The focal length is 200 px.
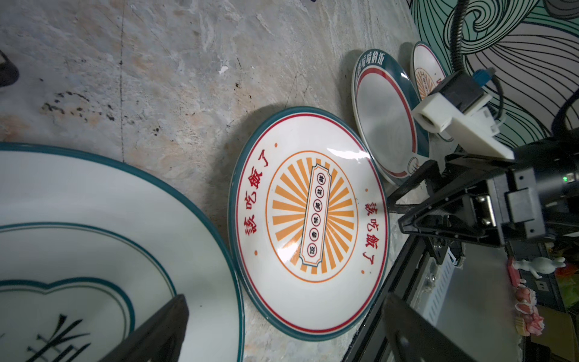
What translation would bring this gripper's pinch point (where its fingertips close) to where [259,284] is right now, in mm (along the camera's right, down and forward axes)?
(-19, 19, 60)

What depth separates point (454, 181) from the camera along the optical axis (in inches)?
7.45

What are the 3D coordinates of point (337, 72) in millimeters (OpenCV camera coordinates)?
(71, -145, 278)

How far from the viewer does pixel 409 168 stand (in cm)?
32.8

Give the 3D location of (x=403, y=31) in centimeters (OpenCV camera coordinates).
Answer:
(25.3, -30.9, 43.3)

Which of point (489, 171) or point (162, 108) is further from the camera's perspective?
point (489, 171)

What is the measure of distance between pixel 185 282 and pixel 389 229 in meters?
0.22

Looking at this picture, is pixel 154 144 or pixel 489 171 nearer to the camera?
pixel 154 144

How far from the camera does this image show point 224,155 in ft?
0.56

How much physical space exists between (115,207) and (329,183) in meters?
0.19

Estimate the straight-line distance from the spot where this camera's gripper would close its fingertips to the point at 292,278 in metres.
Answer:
0.10

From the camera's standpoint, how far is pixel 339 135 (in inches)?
9.13

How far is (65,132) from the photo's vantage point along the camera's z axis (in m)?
0.12

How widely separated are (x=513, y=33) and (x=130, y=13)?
2.285 ft

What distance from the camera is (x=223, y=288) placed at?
0.445ft

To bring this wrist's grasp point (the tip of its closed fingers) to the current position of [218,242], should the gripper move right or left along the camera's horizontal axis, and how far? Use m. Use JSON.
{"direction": "left", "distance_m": 0.044}

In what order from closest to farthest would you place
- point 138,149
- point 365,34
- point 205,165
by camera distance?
point 138,149, point 205,165, point 365,34

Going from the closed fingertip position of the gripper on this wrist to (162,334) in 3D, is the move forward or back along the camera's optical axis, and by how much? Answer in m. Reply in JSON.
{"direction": "back", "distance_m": 0.021}

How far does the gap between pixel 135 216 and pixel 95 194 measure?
0.02 m

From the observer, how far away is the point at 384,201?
0.25 meters

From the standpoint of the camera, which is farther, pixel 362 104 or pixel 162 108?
pixel 362 104

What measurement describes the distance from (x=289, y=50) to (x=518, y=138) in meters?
0.64

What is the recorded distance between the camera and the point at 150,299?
0.418ft

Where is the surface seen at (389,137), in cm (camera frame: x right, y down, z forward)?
(16.8, -7.4, 32.9)

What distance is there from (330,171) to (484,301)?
0.51 meters

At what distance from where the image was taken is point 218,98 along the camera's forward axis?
176 millimetres

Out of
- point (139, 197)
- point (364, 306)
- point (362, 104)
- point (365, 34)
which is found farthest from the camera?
point (365, 34)
